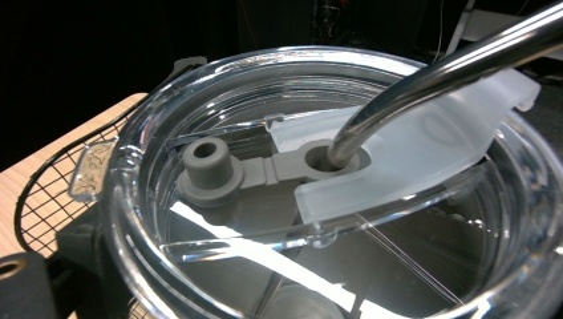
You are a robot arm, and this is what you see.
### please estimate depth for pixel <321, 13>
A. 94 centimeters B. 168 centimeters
B.

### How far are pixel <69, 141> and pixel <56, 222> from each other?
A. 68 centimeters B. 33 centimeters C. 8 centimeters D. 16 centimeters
D.

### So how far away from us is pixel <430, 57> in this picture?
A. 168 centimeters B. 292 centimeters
A.

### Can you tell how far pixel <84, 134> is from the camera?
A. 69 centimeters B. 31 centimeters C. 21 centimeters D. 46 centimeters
D.

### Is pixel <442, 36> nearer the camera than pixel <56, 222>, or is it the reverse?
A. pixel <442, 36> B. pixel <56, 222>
B.

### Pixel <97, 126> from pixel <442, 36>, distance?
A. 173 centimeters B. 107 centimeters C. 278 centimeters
A.

